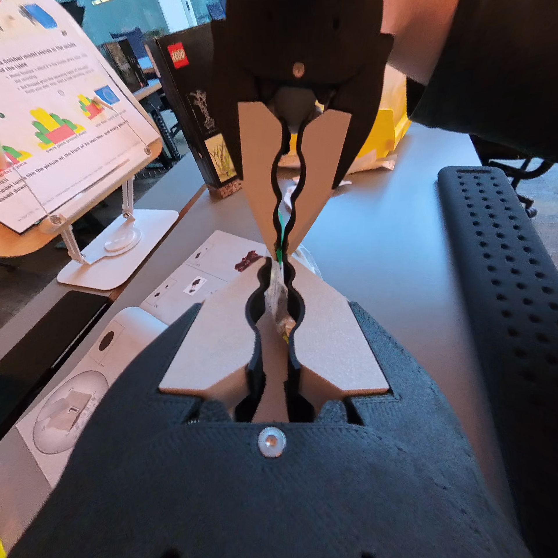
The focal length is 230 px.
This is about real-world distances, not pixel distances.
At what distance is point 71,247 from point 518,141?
0.60 meters

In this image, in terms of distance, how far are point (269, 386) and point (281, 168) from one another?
50.6 centimetres

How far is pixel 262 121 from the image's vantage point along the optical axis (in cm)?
13.2

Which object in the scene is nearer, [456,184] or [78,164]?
[78,164]

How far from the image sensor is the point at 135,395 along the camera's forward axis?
0.06 m

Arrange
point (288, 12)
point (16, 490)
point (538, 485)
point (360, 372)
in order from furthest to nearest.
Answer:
point (16, 490) > point (538, 485) > point (288, 12) > point (360, 372)

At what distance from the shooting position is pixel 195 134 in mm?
436

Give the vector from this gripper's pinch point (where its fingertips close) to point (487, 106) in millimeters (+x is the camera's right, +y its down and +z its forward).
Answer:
(167, -123, 34)

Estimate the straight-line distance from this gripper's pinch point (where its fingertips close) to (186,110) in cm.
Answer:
40.8

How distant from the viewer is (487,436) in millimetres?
206

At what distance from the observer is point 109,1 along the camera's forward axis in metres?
3.70

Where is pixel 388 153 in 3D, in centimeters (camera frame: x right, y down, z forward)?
(23.6, -27.2, 50.7)

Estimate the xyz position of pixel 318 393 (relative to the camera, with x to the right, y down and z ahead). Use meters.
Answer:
(0.012, 0.033, 0.068)

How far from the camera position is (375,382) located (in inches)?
2.59

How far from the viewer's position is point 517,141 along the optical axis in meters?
0.20

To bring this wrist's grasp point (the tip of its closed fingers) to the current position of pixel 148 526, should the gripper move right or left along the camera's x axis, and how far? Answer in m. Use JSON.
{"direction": "left", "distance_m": 0.022}

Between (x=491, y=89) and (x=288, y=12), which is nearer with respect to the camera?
(x=288, y=12)

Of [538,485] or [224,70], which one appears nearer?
[224,70]

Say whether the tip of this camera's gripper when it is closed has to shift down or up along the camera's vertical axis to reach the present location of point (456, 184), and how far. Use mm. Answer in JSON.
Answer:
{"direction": "up", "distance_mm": 146}

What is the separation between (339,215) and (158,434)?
1.405ft

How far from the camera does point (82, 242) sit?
1.75 metres

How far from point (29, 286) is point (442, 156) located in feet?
7.77

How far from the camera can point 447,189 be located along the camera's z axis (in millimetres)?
397

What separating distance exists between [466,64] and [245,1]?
0.17 meters

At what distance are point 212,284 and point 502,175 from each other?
1.692ft

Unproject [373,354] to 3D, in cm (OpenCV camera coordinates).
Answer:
(3.0, 2.4, 7.4)

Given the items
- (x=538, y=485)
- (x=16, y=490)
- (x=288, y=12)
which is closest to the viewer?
(x=288, y=12)
